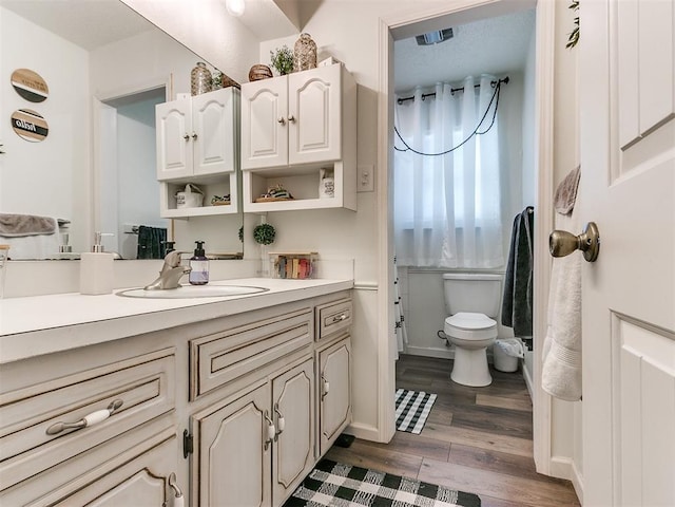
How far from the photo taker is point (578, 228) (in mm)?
1052

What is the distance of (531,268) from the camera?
212 cm

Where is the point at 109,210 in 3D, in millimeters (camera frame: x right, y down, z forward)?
(-781, -146, 1195)

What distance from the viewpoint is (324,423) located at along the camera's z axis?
1.47 meters

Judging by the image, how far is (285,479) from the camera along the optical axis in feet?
3.89

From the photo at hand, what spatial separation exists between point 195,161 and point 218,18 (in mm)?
794

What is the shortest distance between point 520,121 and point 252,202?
2338 mm

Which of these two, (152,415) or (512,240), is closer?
(152,415)

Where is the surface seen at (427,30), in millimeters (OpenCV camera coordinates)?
(455, -1126, 1763)

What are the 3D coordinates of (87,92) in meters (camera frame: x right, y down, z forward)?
(-0.80, -0.51, 1.12)

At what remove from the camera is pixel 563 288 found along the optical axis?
3.09ft

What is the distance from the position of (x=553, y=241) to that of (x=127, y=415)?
2.72 feet

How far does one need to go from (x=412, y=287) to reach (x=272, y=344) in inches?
90.5

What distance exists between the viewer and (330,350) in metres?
1.54

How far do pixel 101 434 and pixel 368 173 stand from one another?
1486mm

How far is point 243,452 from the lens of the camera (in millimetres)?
986

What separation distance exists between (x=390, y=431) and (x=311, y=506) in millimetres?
607

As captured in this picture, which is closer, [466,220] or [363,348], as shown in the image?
[363,348]

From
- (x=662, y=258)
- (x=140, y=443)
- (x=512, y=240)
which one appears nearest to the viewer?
(x=662, y=258)

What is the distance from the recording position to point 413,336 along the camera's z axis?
10.7 feet

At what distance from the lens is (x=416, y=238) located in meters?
3.12

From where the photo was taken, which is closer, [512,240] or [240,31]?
[240,31]

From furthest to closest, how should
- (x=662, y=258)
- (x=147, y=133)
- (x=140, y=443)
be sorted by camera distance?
(x=147, y=133)
(x=140, y=443)
(x=662, y=258)
